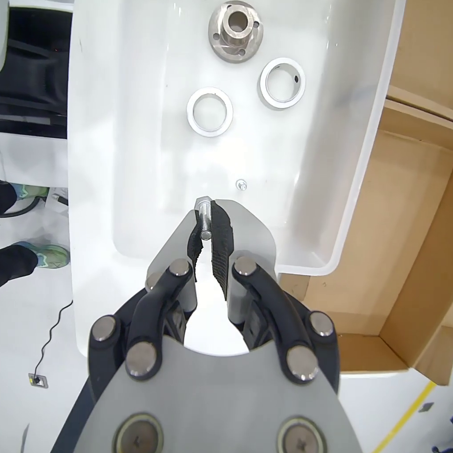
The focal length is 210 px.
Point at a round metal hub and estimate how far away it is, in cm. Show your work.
Pixel: (236, 27)
Endpoints: (208, 31), (263, 31)
Apparent size = 263 - 208 = 55 px
Physical size ≈ 5.5 cm
Depth = focal length × physical size / apparent size = 210 × 5.5 / 55 = 21.0 cm
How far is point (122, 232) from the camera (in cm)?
25.5
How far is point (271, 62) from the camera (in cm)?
21.7
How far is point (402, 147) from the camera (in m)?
0.258
